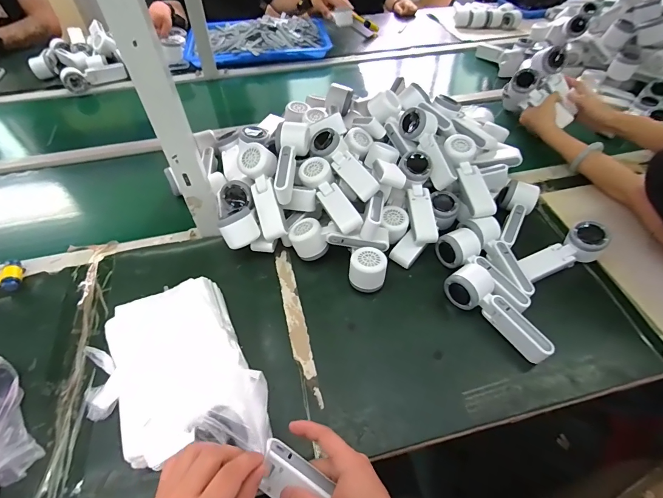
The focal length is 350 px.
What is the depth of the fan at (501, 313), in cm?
53.7
